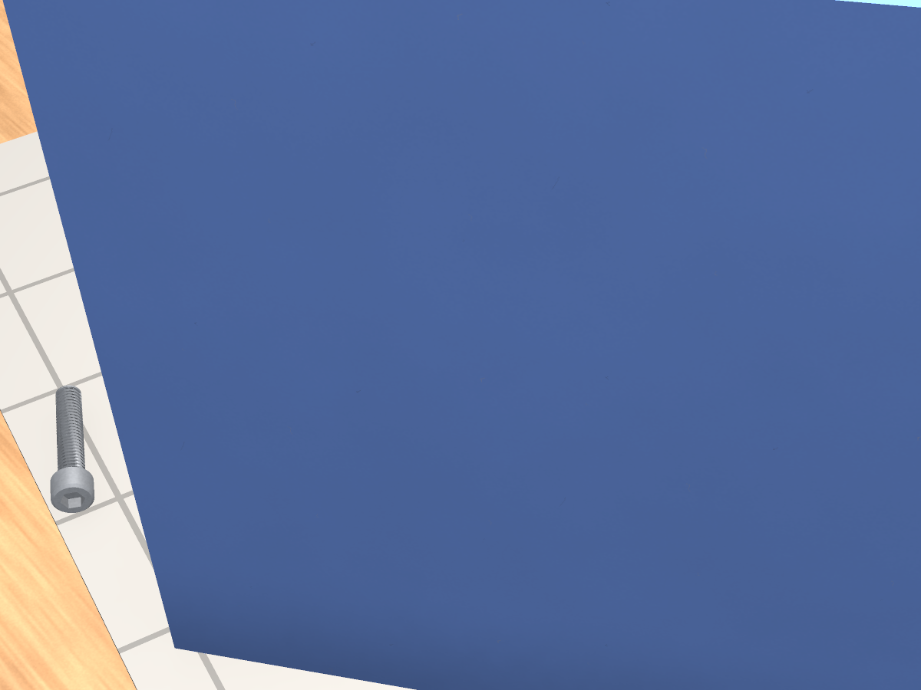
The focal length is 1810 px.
1. How far apart, point to point, are the spot at 162,291 and the bolt located at 70,455? Answer in a sentence.
A string stretched from the spot at 162,291 to the bolt located at 70,455 would measure 5.9 in.
2. Compare the depth of the bolt located at 70,455 and the spot at 591,555. Which is farther? Answer in a sentence.
In terms of distance to the camera, between the bolt located at 70,455 and the spot at 591,555 the larger belongs to the bolt located at 70,455.
3. How far does the spot at 865,412 lie from the point of view of this shot? Answer in a sentence.
The camera sees the spot at 865,412 at a depth of 14.4 in.
4. What margin of depth does the spot at 323,457 have over the spot at 208,103? Answer in a sentence.
The spot at 323,457 is more remote from the camera than the spot at 208,103 by 2.6 in.
5. How much farther into the scene does the spot at 162,291 lie than the spot at 351,28? Answer in a sentence.
The depth gap between the spot at 351,28 and the farther spot at 162,291 is 2.4 in.
6. Depth to the spot at 468,329, please. Answer in a sentence.
Looking through the camera, the spot at 468,329 is about 14.9 in away.
7. Distance between the spot at 591,555 and the spot at 351,28 please
Reply in plain English.
Straight-line distance, the spot at 591,555 to the spot at 351,28: 5.8 in.
